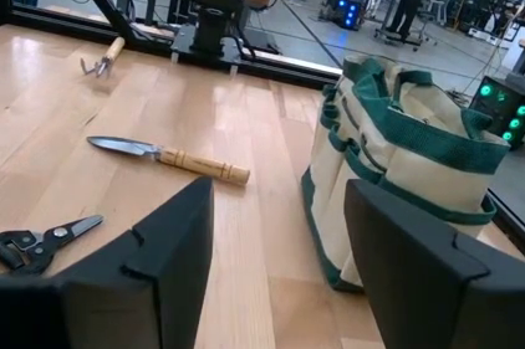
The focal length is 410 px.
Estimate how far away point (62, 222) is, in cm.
30.3
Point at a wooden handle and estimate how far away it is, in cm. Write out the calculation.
Pixel: (176, 157)
Edges: (160, 153), (247, 178)
Span in the image = √((247 - 160)² + (178 - 153)²) = 91 px
Real span ≈ 9.1 cm
Distance from the camera = focal length × real span / span in the image = 410 × 9.1 / 91 = 41.0 cm
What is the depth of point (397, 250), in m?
0.08
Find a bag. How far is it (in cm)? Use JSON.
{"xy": [402, 140], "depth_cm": 26.6}
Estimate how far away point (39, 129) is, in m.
0.41
